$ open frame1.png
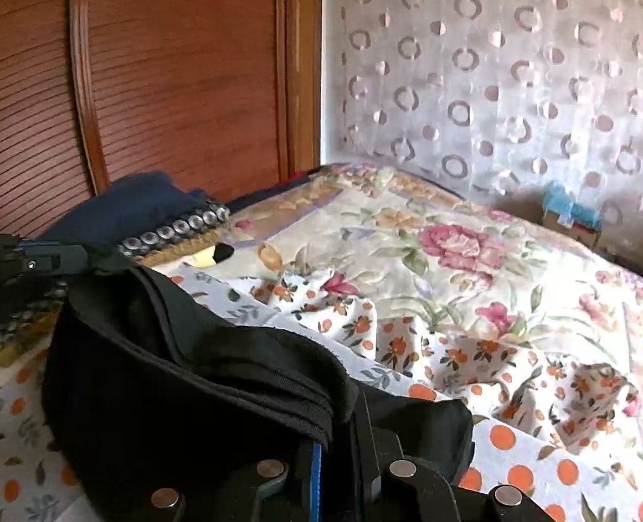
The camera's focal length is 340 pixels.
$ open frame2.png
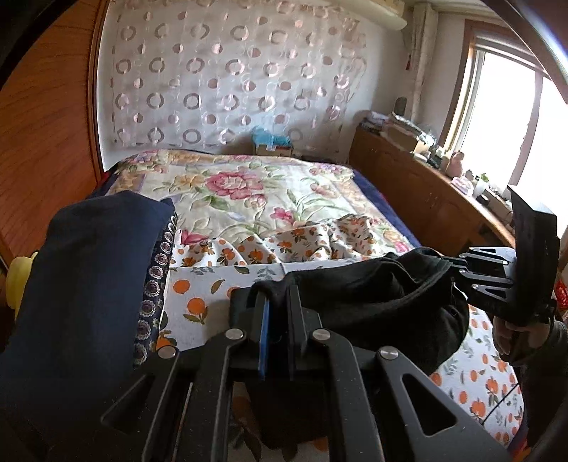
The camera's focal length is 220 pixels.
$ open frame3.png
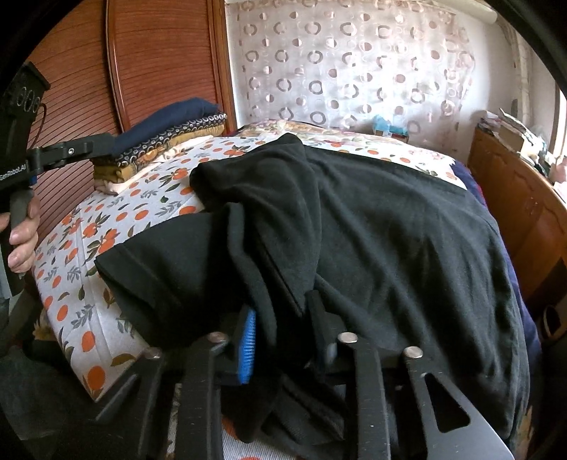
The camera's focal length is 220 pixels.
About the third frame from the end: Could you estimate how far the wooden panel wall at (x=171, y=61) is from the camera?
Approximately 72.9 centimetres.
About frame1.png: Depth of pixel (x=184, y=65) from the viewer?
Roughly 76.6 centimetres.
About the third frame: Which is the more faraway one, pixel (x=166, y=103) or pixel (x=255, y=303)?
Pixel (x=166, y=103) is further.
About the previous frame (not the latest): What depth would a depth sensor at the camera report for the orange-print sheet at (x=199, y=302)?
The depth is 21.4 centimetres.
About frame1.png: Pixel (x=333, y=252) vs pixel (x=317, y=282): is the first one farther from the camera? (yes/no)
Yes.
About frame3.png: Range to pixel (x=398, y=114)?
Estimated at 148.7 centimetres.
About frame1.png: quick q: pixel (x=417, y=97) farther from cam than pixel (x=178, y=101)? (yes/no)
Yes.
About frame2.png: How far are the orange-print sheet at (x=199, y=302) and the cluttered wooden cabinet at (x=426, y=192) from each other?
Best guess: 156.3 centimetres.
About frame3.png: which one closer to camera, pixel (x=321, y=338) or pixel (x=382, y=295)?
Pixel (x=321, y=338) is the nearer one.
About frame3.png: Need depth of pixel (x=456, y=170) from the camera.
The camera is 95.1 centimetres from pixel (x=456, y=170).
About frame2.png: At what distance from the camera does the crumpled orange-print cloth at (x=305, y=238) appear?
About 63.7 centimetres.
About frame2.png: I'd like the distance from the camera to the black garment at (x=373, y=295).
Roughly 16.5 centimetres from the viewpoint.
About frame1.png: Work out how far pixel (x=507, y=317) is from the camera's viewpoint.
It's 65.2 centimetres away.
